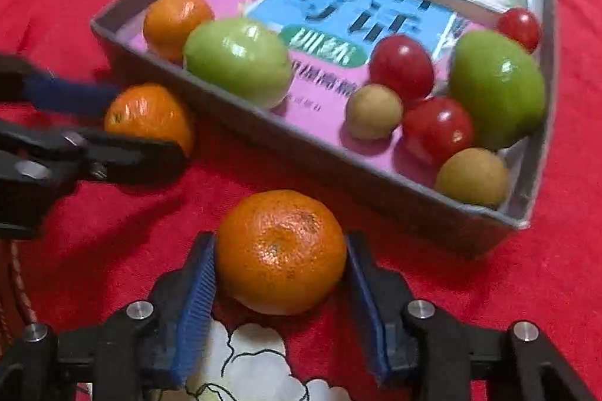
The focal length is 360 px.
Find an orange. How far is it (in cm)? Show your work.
Position in the image: (280, 244)
Opposite edges: (215, 252), (345, 252)
Size in pixels = 345 − 215 = 130 px
Real size ≈ 4.0 cm
Depth = focal length × real size / size in pixels = 360 × 4.0 / 130 = 11.1 cm
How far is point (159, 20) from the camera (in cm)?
17.0
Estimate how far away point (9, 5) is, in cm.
25.5
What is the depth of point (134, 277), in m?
0.131
